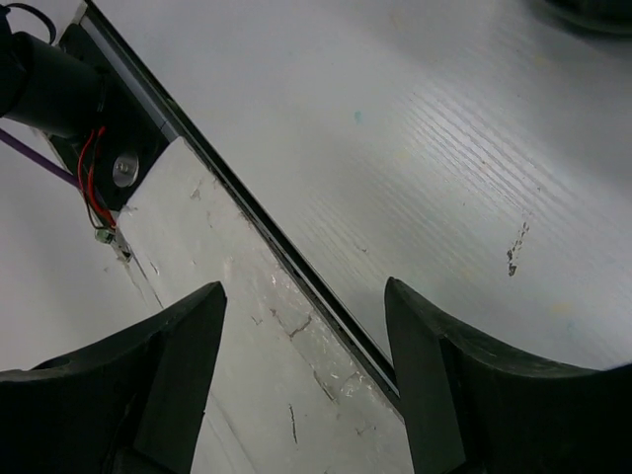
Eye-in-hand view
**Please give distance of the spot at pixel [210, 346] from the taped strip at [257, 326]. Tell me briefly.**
They're about 9.3 cm apart.

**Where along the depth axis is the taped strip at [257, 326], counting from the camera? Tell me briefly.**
The depth is 22.2 cm.

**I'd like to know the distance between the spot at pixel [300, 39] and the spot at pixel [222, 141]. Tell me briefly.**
Looks like 8.1 cm.

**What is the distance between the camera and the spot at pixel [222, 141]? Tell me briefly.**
Estimated at 25.9 cm.

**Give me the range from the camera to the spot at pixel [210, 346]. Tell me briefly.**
Close to 12.9 cm.

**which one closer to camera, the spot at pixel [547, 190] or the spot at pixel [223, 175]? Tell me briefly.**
The spot at pixel [547, 190] is closest.

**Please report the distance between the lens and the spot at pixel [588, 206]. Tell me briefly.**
It's about 15.4 cm away.

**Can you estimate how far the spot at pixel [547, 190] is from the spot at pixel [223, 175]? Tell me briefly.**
Somewhere around 18.5 cm.

